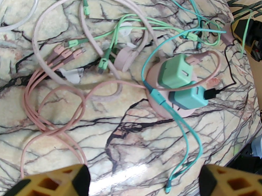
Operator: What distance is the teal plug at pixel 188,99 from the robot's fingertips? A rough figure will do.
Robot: 6 inches, roughly.
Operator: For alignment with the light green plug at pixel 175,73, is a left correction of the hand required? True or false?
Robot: false
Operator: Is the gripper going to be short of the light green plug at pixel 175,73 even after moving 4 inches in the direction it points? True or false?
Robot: true
